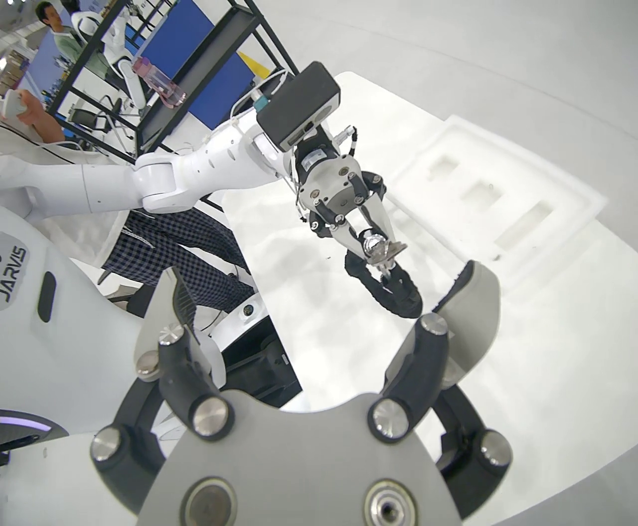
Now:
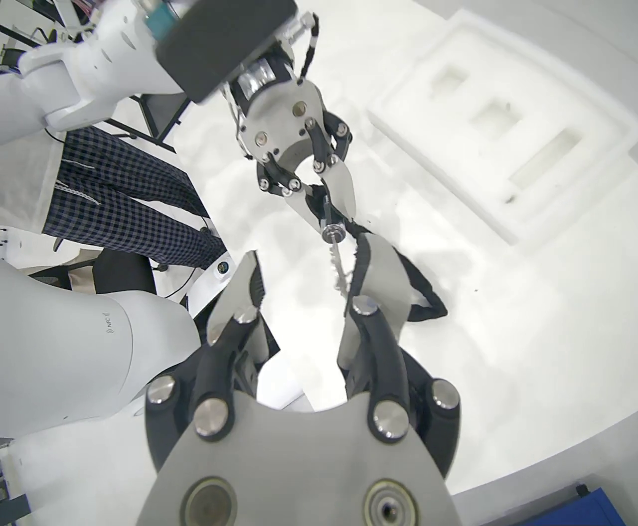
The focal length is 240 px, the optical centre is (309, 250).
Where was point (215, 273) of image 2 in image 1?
[240, 315]
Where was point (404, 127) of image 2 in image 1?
[410, 200]
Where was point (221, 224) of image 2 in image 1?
[257, 272]
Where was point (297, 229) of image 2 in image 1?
[321, 277]
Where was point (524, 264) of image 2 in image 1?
[514, 312]
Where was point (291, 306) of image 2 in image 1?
[312, 345]
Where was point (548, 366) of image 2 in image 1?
[543, 405]
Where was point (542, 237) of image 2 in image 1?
[528, 289]
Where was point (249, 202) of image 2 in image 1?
[282, 254]
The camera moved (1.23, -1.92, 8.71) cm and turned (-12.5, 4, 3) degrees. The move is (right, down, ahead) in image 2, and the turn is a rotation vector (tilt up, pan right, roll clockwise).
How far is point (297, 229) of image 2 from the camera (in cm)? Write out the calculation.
Same point in image 1: (321, 277)
Lens distortion: small
Without the rotation = (321, 277) rotated by (12.5, -4, -3) degrees = (304, 224)
Shift in x = 304 - 297 = 7 px, too small to triangulate
Estimated depth ≈ 47.6 cm
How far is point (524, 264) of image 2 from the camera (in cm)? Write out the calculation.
Same point in image 1: (514, 312)
Lens distortion: too large to triangulate
Estimated depth ≈ 30.8 cm
